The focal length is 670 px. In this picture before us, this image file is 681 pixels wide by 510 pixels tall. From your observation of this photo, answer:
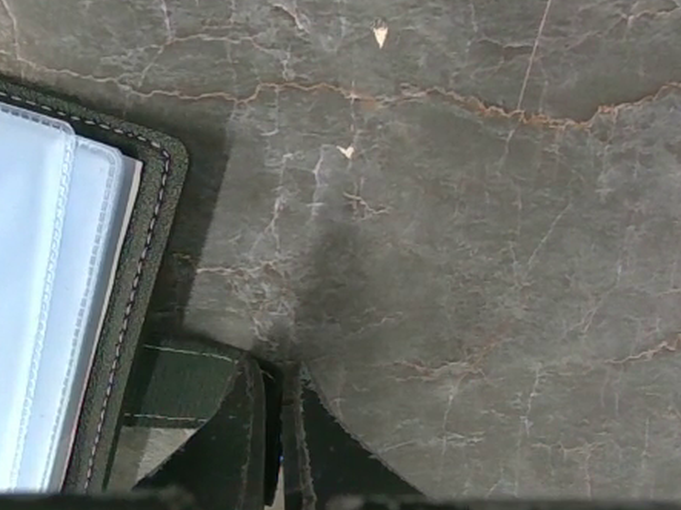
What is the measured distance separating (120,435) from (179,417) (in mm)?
15

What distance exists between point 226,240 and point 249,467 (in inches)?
2.68

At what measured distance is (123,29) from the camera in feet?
0.433

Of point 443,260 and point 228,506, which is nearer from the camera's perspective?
point 228,506

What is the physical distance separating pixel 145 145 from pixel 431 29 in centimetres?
6.3

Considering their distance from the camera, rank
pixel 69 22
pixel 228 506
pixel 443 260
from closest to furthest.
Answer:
pixel 228 506
pixel 69 22
pixel 443 260

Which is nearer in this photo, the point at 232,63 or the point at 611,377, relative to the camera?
the point at 232,63

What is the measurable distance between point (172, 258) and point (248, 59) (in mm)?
45

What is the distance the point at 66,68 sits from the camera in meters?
0.132

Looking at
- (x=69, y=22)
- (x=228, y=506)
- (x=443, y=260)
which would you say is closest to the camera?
(x=228, y=506)

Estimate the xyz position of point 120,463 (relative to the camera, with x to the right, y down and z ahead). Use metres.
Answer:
(-0.053, 0.050, 0.152)

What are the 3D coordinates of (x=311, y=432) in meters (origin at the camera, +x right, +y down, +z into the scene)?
(-0.005, 0.027, 0.099)

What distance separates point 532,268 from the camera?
15.6 cm

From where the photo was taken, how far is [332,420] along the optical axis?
4.16 inches

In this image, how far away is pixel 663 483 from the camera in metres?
0.175

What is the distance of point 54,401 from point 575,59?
0.132 m

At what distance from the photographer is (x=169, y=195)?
5.34 inches

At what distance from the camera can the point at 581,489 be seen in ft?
0.564

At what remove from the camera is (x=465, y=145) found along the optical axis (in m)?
0.147

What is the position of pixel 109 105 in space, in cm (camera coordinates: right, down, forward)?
(-4.7, -3.1, 13.5)

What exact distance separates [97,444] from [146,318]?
0.032 metres

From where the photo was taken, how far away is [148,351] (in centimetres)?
14.5

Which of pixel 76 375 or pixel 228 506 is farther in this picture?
pixel 76 375
